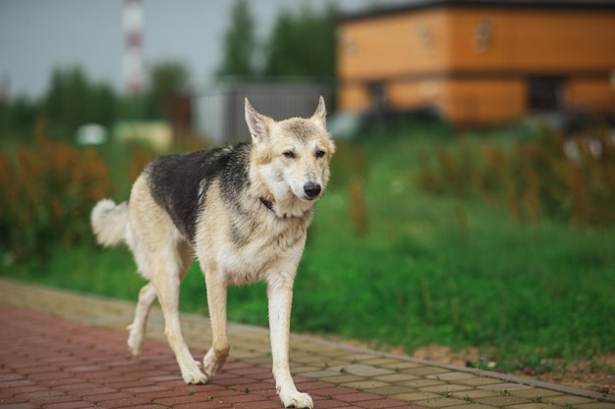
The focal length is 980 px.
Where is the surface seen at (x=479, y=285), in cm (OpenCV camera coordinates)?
(185, 88, 1052)

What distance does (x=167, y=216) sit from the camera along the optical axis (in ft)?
25.4

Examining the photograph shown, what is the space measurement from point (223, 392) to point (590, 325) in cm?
377

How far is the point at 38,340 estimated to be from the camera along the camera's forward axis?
8.72 meters

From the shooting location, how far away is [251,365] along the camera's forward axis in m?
7.59

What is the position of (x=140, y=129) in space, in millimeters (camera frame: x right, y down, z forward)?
(-4371, -1960, 25672)

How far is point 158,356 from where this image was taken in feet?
26.4

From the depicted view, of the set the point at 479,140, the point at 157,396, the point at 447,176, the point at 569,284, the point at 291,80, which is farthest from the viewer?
the point at 291,80

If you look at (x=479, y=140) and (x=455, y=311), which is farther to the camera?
(x=479, y=140)

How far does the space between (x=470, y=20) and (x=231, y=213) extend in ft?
111

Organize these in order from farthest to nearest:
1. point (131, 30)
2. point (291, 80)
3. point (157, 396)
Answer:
point (131, 30), point (291, 80), point (157, 396)

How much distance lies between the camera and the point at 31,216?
13.9 meters

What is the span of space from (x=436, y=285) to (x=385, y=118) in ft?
65.6

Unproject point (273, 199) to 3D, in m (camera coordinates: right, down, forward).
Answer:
(-0.23, -0.03, 6.61)

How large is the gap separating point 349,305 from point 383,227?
6233 mm

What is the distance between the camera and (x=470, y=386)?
672cm

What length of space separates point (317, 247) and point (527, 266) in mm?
3437

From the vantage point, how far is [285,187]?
21.3 feet

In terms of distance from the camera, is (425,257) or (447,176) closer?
(425,257)

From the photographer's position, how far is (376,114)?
3030 centimetres

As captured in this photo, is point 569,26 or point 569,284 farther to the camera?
point 569,26

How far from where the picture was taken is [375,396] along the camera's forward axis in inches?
255

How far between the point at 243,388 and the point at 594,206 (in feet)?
28.2
